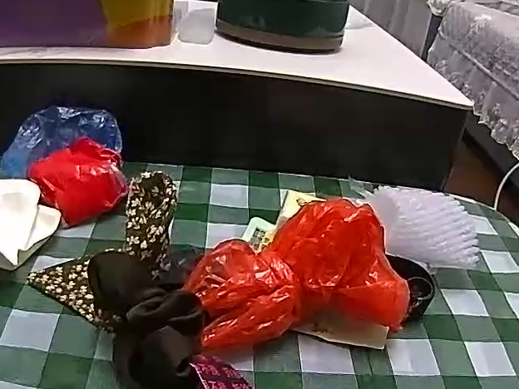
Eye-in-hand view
Operator: Verify: width of the red bag at x=81, y=181 > 0.04 m?
(A) Yes
(B) No
Robot: (A) Yes
Operator: Can you tell me which is farther away, the red bag at x=81, y=181 or the dark bowl at x=257, y=12?
(A) the red bag
(B) the dark bowl
Robot: (B) the dark bowl
